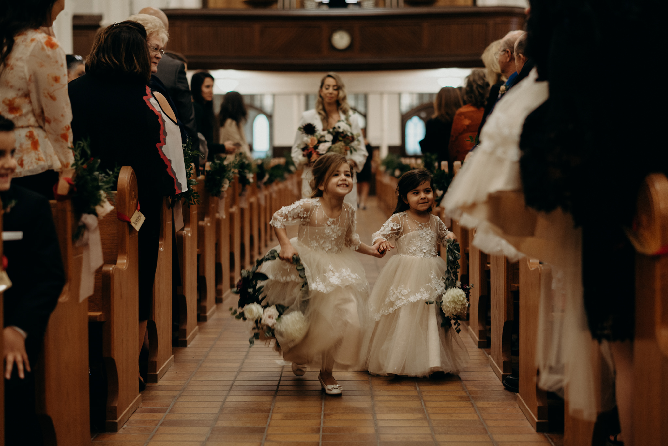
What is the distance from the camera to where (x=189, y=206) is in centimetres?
447

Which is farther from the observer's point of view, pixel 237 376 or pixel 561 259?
pixel 237 376

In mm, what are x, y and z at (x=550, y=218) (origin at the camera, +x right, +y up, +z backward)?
(713, 15, -2150)

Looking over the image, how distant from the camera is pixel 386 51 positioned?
55.9ft

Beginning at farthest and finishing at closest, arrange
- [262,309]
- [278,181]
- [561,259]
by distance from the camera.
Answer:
[278,181] → [262,309] → [561,259]

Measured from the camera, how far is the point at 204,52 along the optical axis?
1658cm

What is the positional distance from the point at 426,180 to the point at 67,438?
235cm

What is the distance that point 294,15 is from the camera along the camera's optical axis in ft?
54.9

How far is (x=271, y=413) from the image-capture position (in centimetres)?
322

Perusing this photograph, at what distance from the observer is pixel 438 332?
380cm

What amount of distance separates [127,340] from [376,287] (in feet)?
4.95

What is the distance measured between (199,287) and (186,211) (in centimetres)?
95

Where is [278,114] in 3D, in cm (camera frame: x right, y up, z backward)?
(-192, 373, -2253)

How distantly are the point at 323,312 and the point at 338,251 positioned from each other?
15.2 inches

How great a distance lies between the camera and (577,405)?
2.12 meters

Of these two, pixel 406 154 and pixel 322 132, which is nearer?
pixel 322 132

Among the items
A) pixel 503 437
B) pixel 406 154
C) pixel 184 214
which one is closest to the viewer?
pixel 503 437

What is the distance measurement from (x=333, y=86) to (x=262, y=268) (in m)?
2.77

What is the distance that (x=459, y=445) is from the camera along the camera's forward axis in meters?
2.80

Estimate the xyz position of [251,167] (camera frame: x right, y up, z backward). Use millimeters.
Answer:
(-863, 575, -6828)

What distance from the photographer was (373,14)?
55.3 ft

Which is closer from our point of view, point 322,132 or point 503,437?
point 503,437

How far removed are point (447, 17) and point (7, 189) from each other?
1588cm
